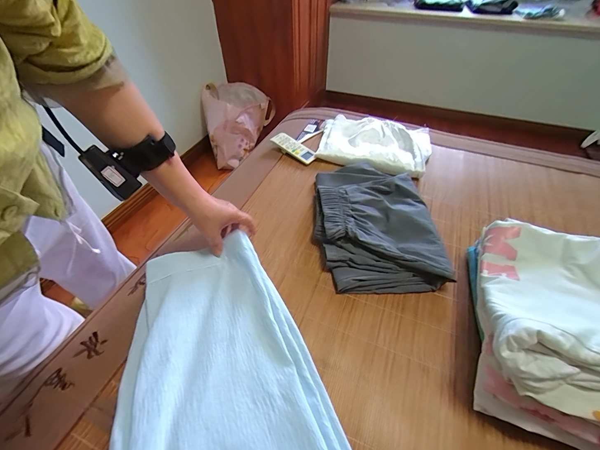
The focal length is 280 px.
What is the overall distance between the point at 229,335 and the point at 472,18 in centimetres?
211.1

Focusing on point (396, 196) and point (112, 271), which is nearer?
point (396, 196)

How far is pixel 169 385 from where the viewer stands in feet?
1.138

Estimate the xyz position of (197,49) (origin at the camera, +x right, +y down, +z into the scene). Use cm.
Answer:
(-58.7, -100.2, 159.6)

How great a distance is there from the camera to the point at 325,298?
0.457 meters

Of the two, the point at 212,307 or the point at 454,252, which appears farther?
the point at 454,252

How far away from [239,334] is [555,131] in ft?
7.509

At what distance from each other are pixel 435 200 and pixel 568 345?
375mm

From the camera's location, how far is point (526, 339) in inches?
11.25

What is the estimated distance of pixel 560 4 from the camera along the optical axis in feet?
5.361

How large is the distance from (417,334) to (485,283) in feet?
0.395

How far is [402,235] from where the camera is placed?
1.682 feet

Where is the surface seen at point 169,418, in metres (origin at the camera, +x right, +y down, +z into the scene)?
(-0.152, 0.226, 0.326)

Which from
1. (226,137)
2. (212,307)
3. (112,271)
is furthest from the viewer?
(226,137)

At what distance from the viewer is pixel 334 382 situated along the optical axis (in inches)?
14.82

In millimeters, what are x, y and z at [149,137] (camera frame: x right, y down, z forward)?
(-192, -111, 355)

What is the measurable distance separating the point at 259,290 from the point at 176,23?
1.721 m

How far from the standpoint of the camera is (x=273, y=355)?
385 mm

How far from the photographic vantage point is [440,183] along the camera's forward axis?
671mm

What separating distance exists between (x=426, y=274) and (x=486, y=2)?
6.351 ft

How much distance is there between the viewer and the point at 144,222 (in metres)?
1.336

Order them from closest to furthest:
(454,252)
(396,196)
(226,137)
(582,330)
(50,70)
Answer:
(50,70), (582,330), (454,252), (396,196), (226,137)

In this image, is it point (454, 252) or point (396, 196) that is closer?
point (454, 252)
